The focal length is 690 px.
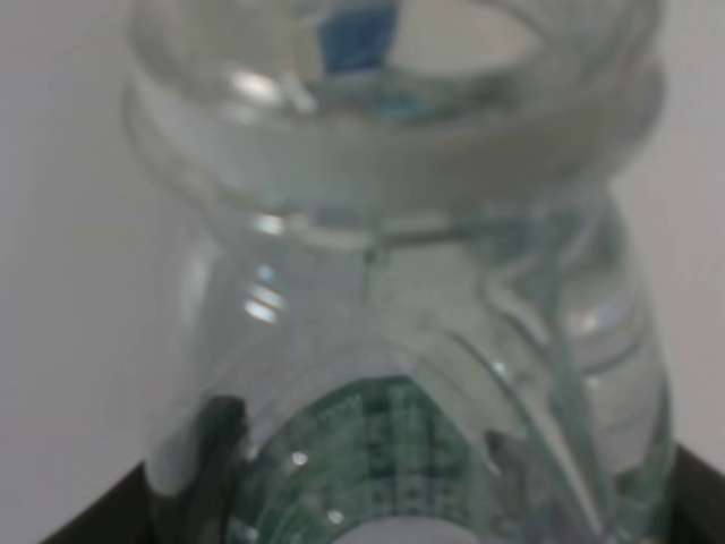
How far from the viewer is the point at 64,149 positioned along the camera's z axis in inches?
10.41

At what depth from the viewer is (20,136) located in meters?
0.263

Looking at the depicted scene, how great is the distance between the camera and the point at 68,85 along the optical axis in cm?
26.3

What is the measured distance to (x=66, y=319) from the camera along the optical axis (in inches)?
10.56

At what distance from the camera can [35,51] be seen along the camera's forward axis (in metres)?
0.262

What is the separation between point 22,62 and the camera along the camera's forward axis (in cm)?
26.2

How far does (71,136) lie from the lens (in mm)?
265

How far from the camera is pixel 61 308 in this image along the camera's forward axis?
0.268 meters

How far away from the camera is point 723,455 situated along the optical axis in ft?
0.600
